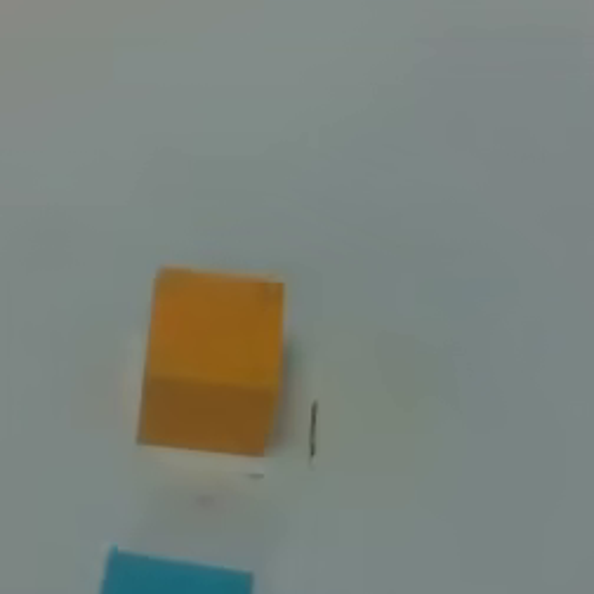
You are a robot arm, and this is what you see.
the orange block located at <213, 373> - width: 4 centimetres.
